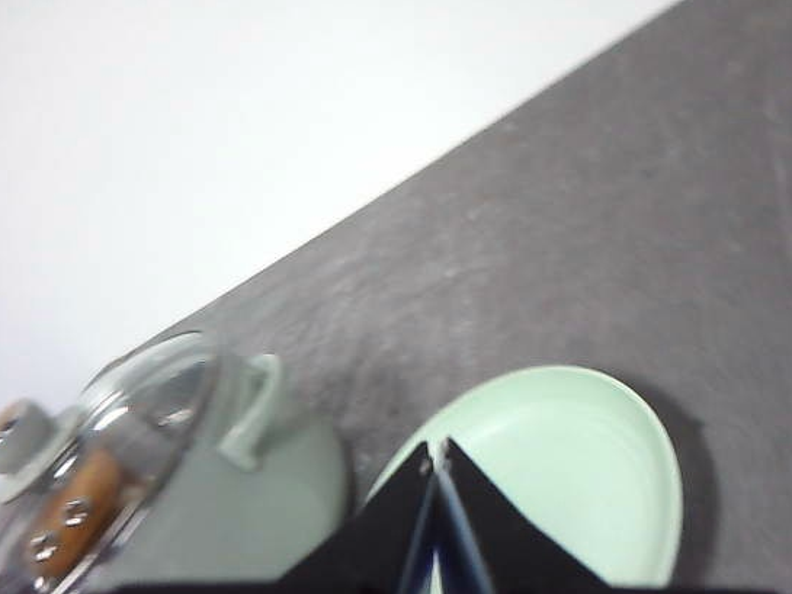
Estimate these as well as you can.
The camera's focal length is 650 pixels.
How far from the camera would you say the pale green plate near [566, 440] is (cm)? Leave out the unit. 36.0
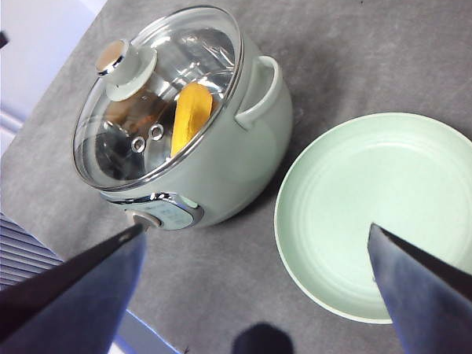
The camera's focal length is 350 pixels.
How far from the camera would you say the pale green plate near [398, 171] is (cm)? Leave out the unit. 34.6
